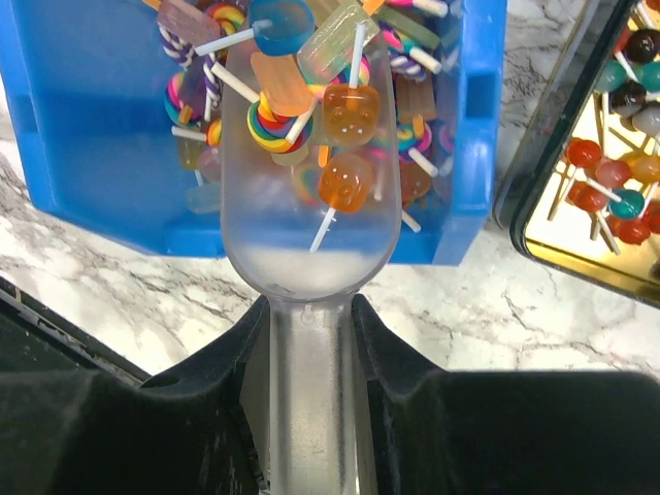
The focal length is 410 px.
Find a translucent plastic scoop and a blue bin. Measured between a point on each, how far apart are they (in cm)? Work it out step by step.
Translucent plastic scoop: pixel (273, 210), depth ≈ 13.0 cm
Blue bin: pixel (86, 67), depth ≈ 14.6 cm
Gap in the image plane ≈ 9.0 cm
Depth gap = 14.6 - 13.0 = 1.6 cm
Straight-line distance = sqrt(gap in the image plane^2 + depth gap^2) = sqrt(9.0^2 + 1.6^2) = 9.1 cm
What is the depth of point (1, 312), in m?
0.31
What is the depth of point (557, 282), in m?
0.23
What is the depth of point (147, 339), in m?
0.29
